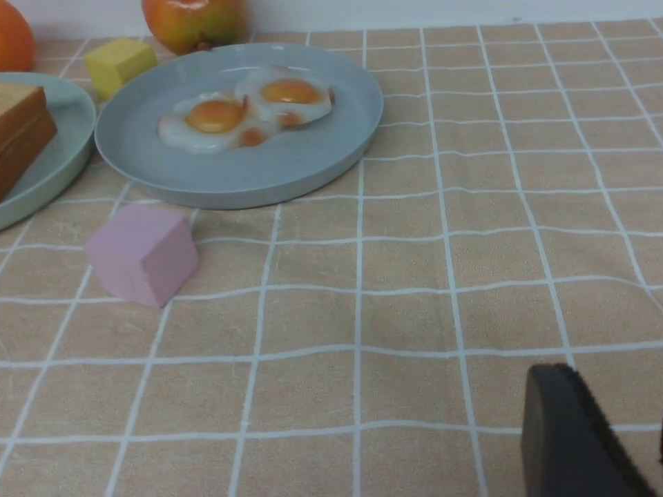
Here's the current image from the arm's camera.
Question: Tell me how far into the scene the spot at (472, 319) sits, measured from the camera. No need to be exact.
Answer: About 30 centimeters.

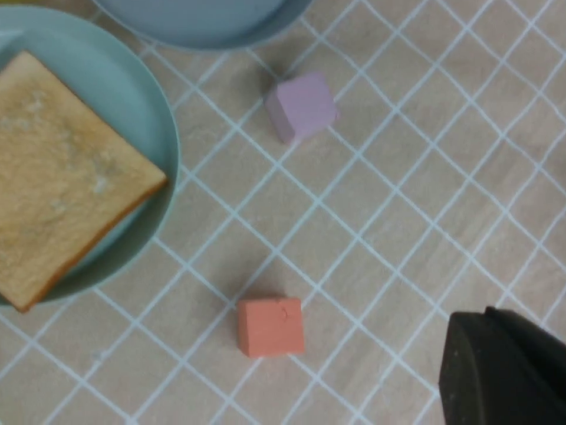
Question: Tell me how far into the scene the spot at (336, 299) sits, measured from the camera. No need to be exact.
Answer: About 38 centimeters.

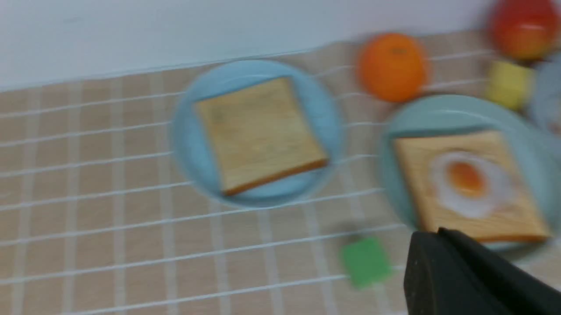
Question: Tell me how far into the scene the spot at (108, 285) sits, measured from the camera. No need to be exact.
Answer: About 38 centimeters.

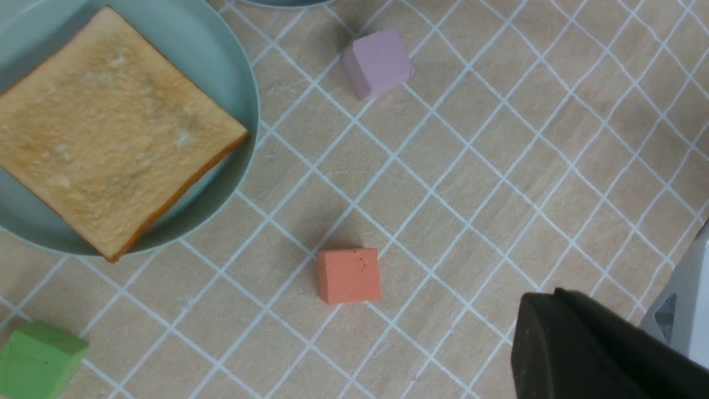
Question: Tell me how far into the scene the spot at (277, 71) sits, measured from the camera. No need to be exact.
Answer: About 36 centimeters.

